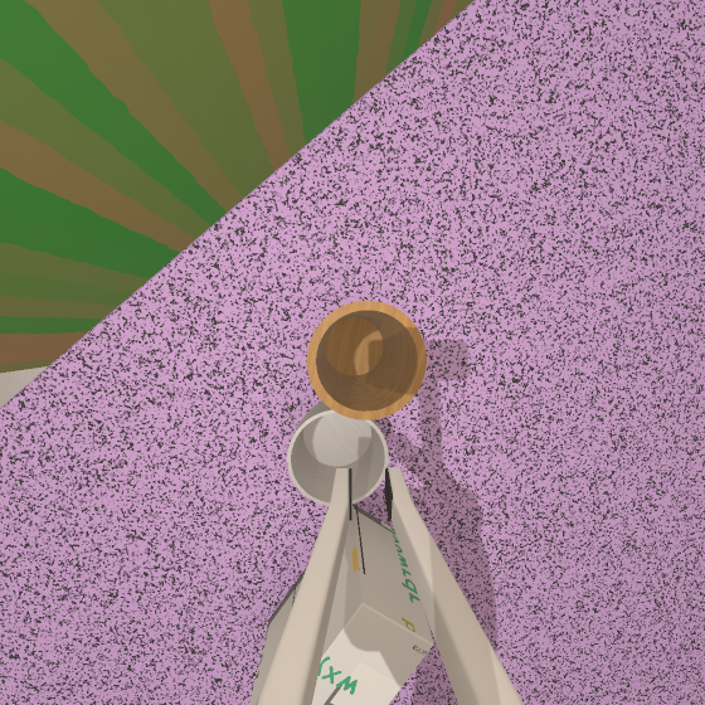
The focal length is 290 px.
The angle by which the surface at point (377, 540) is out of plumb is 0°.
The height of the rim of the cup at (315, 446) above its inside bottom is 1.6 inches.
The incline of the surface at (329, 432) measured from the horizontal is 0°.
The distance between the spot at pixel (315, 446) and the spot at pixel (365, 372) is 2.6 inches.
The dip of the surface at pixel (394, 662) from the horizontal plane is 0°.
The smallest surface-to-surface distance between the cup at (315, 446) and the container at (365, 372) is 0.4 inches.
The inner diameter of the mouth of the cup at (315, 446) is 2.2 inches.
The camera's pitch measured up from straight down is 7°.
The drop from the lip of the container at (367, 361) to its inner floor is 3.3 inches.
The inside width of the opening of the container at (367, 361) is 1.7 inches.
